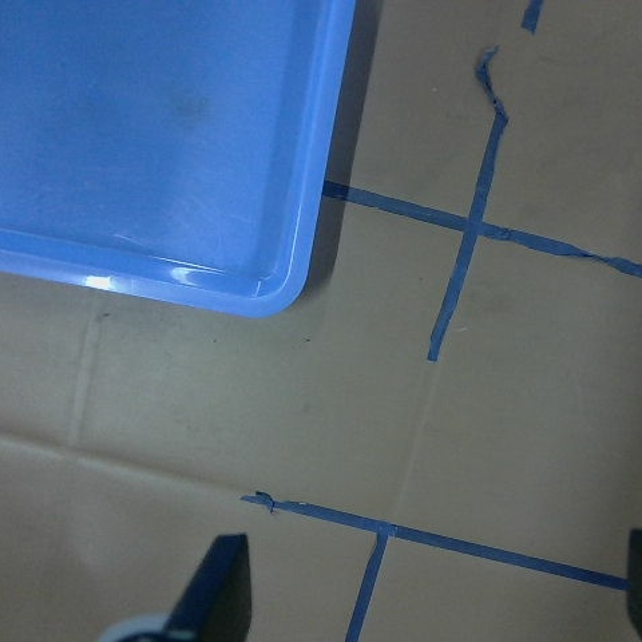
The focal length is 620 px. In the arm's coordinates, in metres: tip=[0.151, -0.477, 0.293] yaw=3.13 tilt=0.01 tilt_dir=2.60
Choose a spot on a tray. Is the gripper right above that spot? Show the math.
Tray: pixel (133, 134)
Going straight down, the gripper lands at: (402, 352)
Offset right in the picture ≈ -0.182 m
Offset up in the picture ≈ 0.160 m
Picture right, in the arm's axes = (cos(yaw), sin(yaw)) = (cos(3.13), sin(3.13)) = (-1.000, 0.012)
Picture up, in the arm's axes = (-sin(yaw), cos(yaw)) = (-0.012, -1.000)
Move = offset right * picture right + offset up * picture up = -0.182 * (-1.000, 0.012) + 0.160 * (-0.012, -1.000) = (0.180, -0.162) m
Target = tip + move = (0.151, -0.477) + (0.180, -0.162) = (0.331, -0.639) m
Distance to move = sqrt(0.180^2 + (-0.162)^2) = 0.242 m
Lined up (within 0.02 m)? 0.242 >= 0.02, so no
